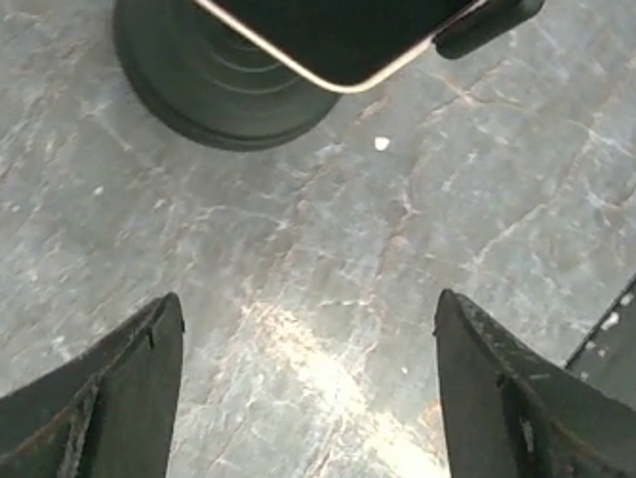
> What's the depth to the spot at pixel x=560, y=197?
Close to 40.0 cm.
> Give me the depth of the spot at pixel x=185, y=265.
32.7 cm from the camera.
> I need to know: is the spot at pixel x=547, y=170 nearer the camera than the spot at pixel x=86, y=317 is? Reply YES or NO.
NO
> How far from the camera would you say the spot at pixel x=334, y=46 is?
It's about 21.9 cm away.
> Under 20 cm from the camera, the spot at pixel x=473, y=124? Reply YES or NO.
NO
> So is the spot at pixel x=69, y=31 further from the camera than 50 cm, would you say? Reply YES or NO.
NO
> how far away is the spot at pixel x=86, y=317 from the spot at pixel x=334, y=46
Looks like 16.3 cm.
